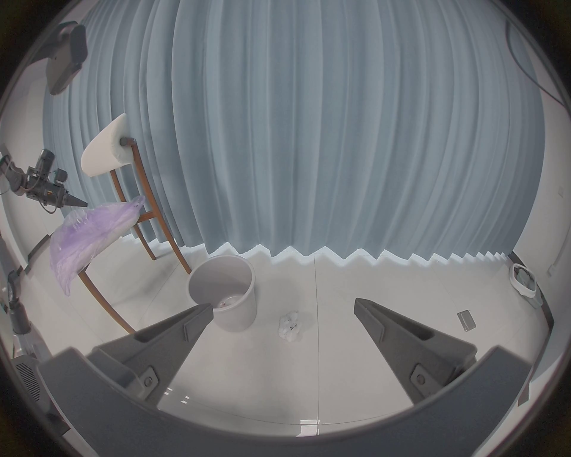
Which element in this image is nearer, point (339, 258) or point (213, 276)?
point (213, 276)

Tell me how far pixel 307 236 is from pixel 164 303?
773 millimetres

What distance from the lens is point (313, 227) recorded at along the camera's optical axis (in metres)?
0.718

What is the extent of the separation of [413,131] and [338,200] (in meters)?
0.434

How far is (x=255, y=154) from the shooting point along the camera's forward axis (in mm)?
617

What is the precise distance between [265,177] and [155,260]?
88.4cm

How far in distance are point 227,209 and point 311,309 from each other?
623mm

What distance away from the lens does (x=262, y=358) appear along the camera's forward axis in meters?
0.423

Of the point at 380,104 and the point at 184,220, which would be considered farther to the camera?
the point at 184,220

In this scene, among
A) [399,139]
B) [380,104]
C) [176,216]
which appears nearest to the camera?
[380,104]

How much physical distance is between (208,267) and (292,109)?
68.2 centimetres

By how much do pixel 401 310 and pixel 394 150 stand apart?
66.4 cm

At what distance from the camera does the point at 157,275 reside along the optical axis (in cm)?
71.4

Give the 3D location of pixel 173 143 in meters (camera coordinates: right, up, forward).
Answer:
(-0.520, 0.403, 0.565)

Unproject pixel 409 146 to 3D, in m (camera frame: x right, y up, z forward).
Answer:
(0.494, 0.329, 0.462)

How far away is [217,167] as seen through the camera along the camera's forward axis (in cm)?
64.7

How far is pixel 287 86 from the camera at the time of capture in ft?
1.481

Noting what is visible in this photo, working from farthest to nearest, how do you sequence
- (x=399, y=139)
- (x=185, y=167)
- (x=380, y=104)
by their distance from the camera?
(x=185, y=167), (x=399, y=139), (x=380, y=104)

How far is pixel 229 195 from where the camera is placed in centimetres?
66.6

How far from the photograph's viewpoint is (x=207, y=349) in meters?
0.435

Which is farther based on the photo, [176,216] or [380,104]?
[176,216]

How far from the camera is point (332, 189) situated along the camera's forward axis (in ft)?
2.148

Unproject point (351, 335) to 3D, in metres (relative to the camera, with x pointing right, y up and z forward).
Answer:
(0.241, -0.385, 0.469)
